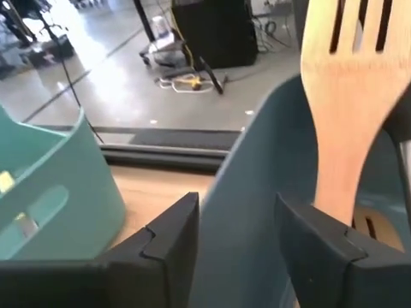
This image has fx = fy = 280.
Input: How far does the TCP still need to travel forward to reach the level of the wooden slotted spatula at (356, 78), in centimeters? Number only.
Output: 5.2
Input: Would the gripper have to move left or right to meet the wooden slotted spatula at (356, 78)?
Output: right
